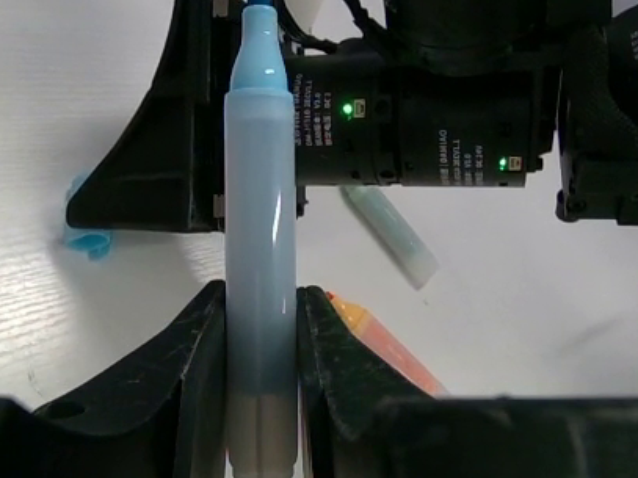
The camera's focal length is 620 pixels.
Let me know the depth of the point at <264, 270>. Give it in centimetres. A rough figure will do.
12

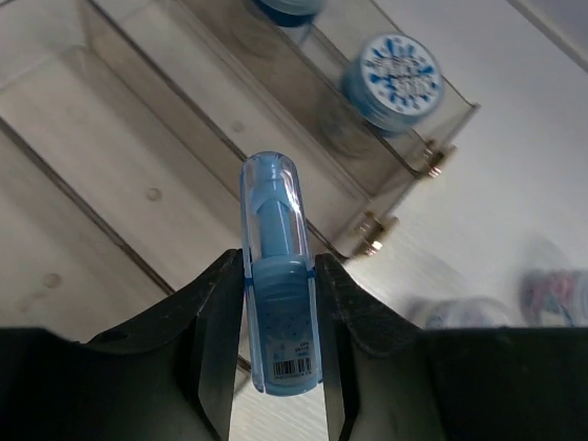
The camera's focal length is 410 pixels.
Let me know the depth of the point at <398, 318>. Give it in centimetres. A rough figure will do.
8

